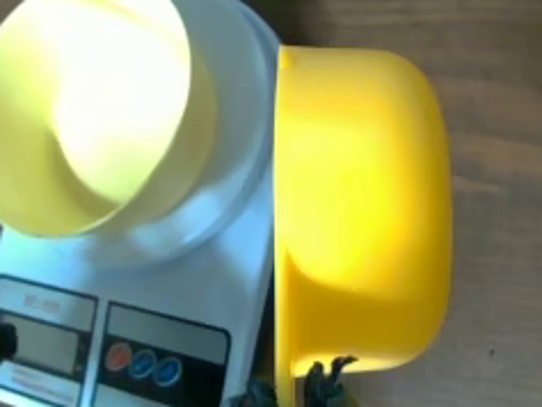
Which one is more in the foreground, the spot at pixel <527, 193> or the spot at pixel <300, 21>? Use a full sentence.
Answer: From the camera's viewpoint, the closer of the spot at pixel <527, 193> and the spot at pixel <300, 21> is the spot at pixel <527, 193>.
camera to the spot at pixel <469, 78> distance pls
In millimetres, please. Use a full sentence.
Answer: The depth of the spot at pixel <469, 78> is 327 mm.
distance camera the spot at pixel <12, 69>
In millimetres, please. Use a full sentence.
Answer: The distance from the camera to the spot at pixel <12, 69> comes out to 342 mm.
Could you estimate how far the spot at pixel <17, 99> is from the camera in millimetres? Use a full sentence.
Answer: The estimated depth of the spot at pixel <17, 99> from the camera is 347 mm.
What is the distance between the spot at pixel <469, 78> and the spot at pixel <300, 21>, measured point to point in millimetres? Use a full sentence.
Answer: The straight-line distance between the spot at pixel <469, 78> and the spot at pixel <300, 21> is 92 mm.
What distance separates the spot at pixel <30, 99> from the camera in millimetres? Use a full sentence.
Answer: The spot at pixel <30, 99> lies at roughly 351 mm from the camera.
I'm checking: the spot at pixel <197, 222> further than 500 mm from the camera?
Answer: No.
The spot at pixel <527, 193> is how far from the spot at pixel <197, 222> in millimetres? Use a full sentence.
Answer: Measured point to point, the spot at pixel <197, 222> and the spot at pixel <527, 193> are 139 mm apart.
